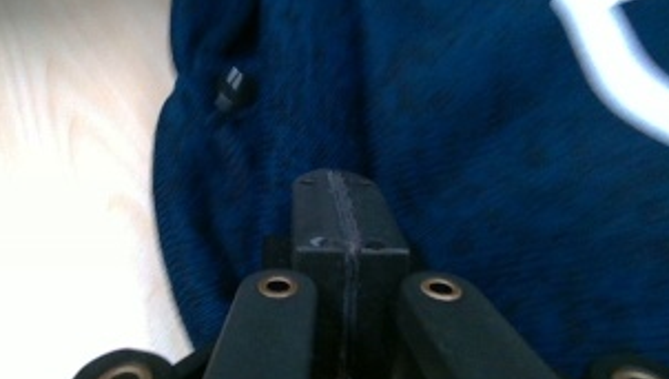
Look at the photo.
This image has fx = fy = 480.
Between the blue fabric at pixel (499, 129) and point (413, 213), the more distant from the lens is the blue fabric at pixel (499, 129).
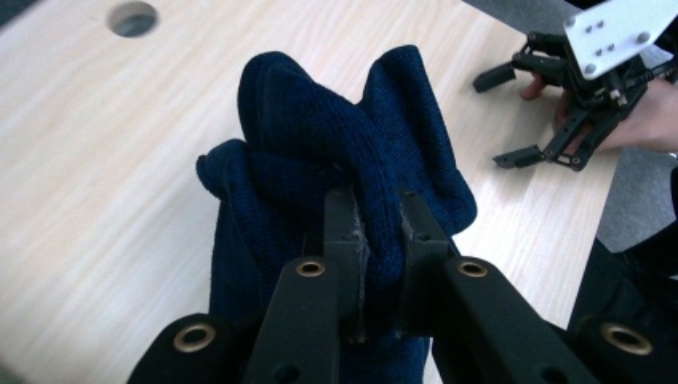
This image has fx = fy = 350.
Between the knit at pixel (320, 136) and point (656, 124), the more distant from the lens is point (656, 124).
